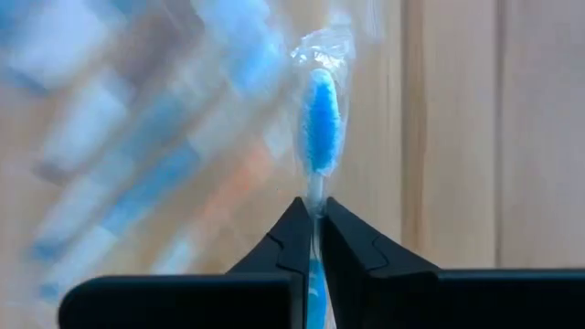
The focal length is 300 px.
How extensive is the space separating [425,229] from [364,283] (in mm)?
99

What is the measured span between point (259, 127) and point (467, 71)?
0.345 feet

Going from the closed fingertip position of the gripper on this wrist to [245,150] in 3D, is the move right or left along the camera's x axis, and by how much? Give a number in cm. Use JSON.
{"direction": "left", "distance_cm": 3.4}

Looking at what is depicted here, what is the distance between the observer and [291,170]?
0.493ft

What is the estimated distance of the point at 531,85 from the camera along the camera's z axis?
14.0cm

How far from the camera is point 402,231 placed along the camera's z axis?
147 mm

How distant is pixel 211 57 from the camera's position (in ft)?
0.488

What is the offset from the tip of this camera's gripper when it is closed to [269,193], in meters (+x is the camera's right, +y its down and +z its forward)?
(-0.022, -0.002, 0.042)

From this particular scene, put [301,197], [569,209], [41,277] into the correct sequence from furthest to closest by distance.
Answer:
[41,277] → [569,209] → [301,197]

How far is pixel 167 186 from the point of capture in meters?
0.154

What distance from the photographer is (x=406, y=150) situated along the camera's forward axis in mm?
146

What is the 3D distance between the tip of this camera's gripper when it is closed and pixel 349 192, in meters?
0.044

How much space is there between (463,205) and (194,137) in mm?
139

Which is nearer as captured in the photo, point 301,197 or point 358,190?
point 301,197

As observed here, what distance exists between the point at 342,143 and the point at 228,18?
84mm

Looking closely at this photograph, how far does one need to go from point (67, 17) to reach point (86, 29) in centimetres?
1.5

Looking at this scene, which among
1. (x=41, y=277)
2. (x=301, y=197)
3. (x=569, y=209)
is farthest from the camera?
(x=41, y=277)

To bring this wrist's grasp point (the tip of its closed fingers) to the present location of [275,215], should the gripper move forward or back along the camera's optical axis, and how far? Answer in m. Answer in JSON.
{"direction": "forward", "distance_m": 0.043}

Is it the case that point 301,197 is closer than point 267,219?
Yes

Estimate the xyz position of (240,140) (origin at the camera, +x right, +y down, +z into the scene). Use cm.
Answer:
(-2.5, -1.1, 15.1)

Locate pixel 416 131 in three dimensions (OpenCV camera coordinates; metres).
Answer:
(0.062, -0.015, 0.145)

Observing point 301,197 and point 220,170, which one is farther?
point 220,170

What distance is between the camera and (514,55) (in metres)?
0.140

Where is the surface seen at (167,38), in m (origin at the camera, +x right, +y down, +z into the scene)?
(-0.064, -0.064, 0.153)

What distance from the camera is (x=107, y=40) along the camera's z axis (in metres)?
0.157

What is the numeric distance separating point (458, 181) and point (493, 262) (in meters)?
0.043

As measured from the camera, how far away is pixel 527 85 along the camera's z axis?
0.140 m
